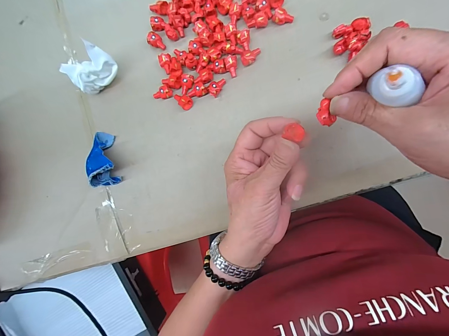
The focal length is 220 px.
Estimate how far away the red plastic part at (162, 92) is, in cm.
29.8
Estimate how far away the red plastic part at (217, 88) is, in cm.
28.9
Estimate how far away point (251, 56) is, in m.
0.28
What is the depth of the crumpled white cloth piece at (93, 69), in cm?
29.6
